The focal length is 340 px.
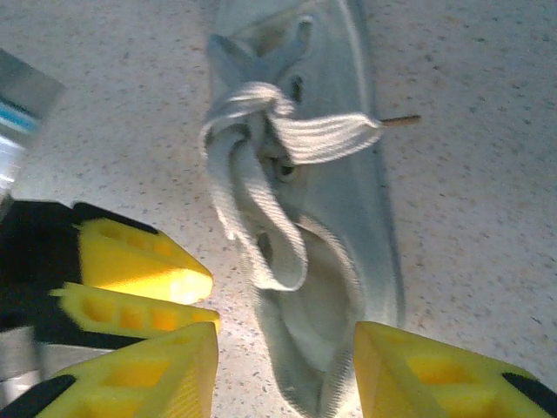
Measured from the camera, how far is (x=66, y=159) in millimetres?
289

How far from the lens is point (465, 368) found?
0.216 feet

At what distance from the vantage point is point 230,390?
0.788 feet

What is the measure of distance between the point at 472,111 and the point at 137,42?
245mm

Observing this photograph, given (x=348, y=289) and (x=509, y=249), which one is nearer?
(x=348, y=289)

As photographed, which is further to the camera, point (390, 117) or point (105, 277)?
point (390, 117)

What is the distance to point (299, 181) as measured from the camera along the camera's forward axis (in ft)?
0.490

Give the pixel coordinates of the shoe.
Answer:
(339,200)

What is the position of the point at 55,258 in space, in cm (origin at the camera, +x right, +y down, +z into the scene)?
(-9.1, 1.9, 13.7)

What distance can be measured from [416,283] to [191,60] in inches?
8.59

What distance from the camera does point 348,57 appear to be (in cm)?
17.0

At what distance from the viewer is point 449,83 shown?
7.71 inches

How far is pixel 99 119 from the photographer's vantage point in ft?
0.909

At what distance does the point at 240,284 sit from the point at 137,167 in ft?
0.401

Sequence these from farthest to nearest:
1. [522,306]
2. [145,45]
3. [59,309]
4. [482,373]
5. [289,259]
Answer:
[145,45], [522,306], [289,259], [59,309], [482,373]

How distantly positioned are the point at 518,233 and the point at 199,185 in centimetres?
20.2

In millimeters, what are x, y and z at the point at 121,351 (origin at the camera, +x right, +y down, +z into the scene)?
(-35, 30, 74)

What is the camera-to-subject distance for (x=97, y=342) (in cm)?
10.3
